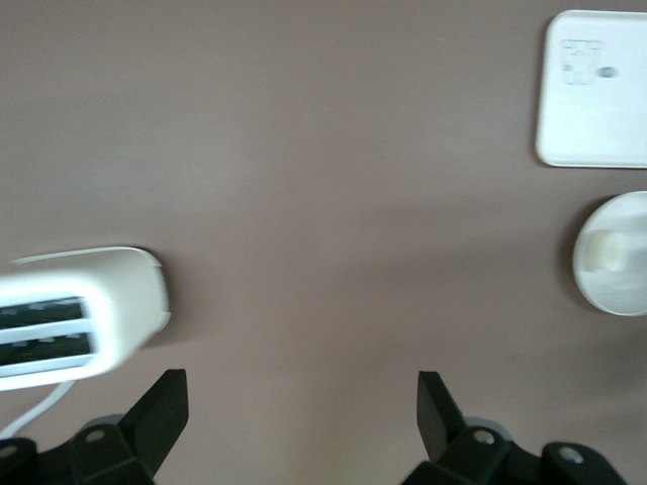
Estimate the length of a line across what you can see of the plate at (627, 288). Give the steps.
True span ≈ 18.1 cm
Opposite edges: (610, 200), (610, 312)
Span in the image = 312 - 200 = 112 px
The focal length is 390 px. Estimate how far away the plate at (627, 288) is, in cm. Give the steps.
Depth = focal length · true span / span in the image = 390 · 18.1 / 112 = 63.0 cm
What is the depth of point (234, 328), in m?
0.603
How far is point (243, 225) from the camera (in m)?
0.581
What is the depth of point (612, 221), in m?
0.617
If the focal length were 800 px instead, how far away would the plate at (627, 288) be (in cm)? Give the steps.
Depth = focal length · true span / span in the image = 800 · 18.1 / 112 = 129.3 cm
